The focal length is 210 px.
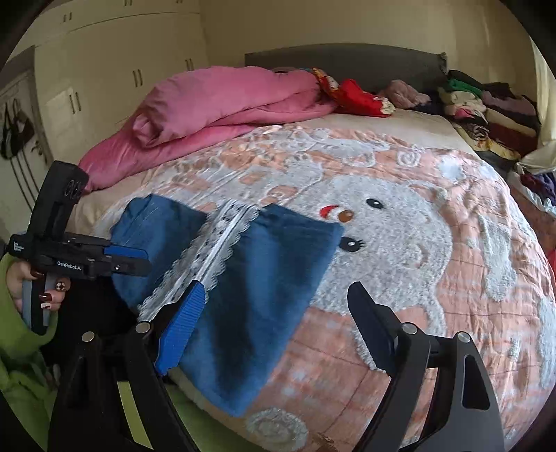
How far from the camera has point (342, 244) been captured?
0.821 ft

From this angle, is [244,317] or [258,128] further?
[258,128]

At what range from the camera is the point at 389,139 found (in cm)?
55.0

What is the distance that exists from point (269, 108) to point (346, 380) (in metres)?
0.891

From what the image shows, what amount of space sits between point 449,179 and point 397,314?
0.387 m

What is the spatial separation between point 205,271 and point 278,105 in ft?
2.728

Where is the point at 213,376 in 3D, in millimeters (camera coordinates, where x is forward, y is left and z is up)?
(152, 57, -134)

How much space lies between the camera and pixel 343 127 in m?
0.730

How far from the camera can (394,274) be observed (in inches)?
8.08

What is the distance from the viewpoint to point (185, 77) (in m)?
0.538

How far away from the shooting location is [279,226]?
256 millimetres

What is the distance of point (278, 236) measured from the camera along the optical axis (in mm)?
248

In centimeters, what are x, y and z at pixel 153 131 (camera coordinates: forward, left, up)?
(54.1, 38.6, 30.6)

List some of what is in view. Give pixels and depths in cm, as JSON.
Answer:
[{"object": "pink duvet", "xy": [226, 101], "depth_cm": 58.7}]

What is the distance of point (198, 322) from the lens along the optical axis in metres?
0.191

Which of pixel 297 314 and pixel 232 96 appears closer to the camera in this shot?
pixel 297 314

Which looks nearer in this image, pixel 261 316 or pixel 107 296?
pixel 261 316

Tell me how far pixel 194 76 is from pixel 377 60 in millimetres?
1722
